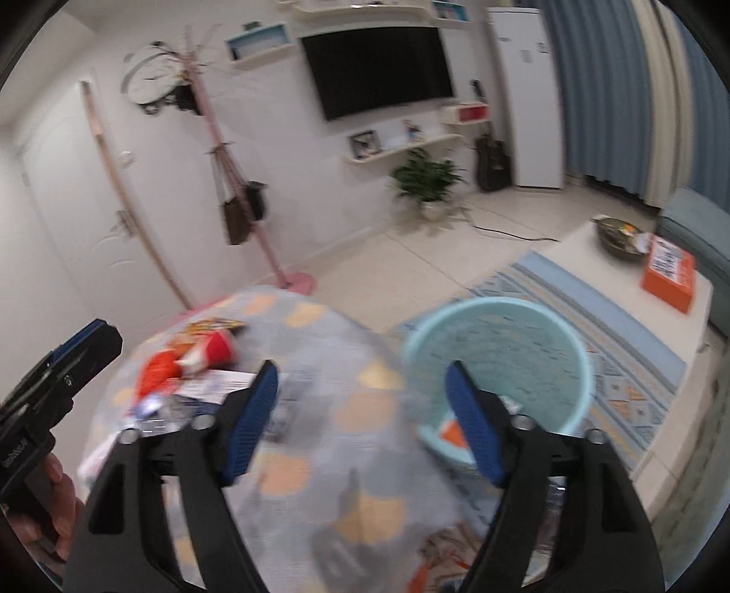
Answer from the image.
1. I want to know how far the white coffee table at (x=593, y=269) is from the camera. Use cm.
70.5 cm.
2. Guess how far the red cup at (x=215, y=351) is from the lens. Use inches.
11.7 in.
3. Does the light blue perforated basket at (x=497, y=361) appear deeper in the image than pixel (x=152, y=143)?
No.
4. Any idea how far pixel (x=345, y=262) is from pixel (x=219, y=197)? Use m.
0.934 m.
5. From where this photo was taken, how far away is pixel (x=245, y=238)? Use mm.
1414 mm.
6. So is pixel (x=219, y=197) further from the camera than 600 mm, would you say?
Yes.
